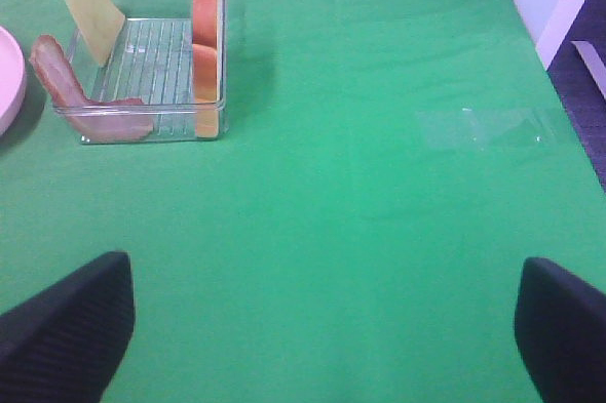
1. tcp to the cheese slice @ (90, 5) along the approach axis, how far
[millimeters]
391
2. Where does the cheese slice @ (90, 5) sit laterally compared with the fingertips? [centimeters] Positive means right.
-20.7
